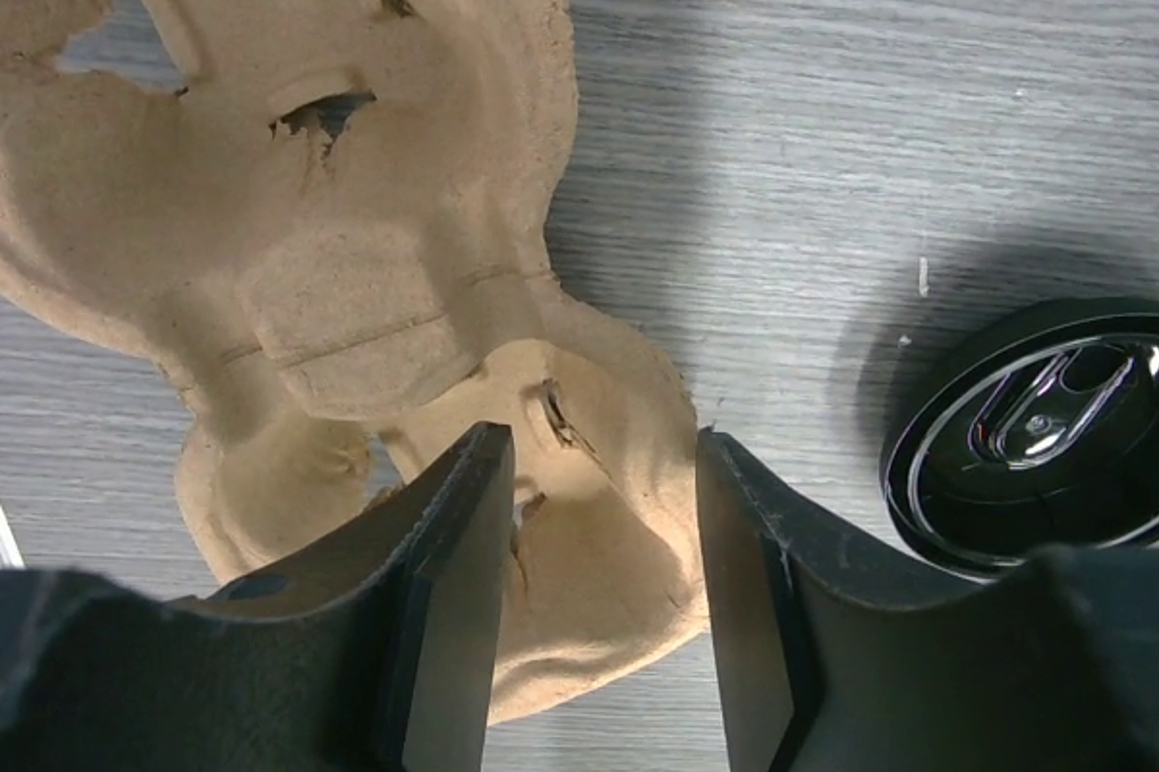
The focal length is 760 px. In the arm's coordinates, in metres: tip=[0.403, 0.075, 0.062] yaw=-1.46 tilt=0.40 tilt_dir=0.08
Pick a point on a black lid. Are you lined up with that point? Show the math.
Black lid: at (1071, 425)
Where the gripper would land: (602, 426)
Offset right in the image: about 0.125 m
Offset up in the image: about -0.024 m
Image right, in the arm's axes = (cos(yaw), sin(yaw)) = (cos(-1.46), sin(-1.46)) = (0.111, -0.994)
Image up, in the arm's axes = (-sin(yaw), cos(yaw)) = (0.994, 0.111)
Move = offset right * image right + offset up * image up = 0.125 * (0.111, -0.994) + (-0.024) * (0.994, 0.111) = (-0.010, -0.127) m
Target = tip + move = (0.403, 0.075) + (-0.010, -0.127) = (0.393, -0.052) m
Distance to move = sqrt((-0.010)^2 + (-0.127)^2) = 0.127 m
Lined up (within 0.02 m)? 0.127 >= 0.02, so no
